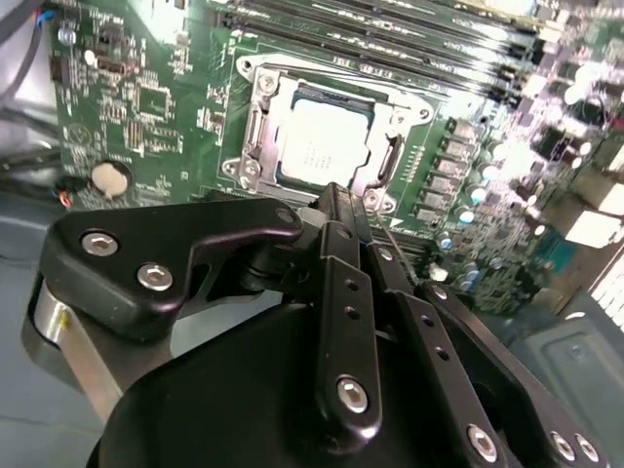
Q1. Report the depth value at the spot at pixel (262,200). Use cm.
A1. Roughly 11.6 centimeters.

Q2. Am I right that the spot at pixel (365,29) is closer to the camera than the spot at pixel (65,151), or not?
A2. yep

Q3. How far would I have to move to get from the spot at pixel (65,151) to the spot at pixel (287,440) in a straight line? Use cm.
A3. Estimated: 22.4 centimeters.

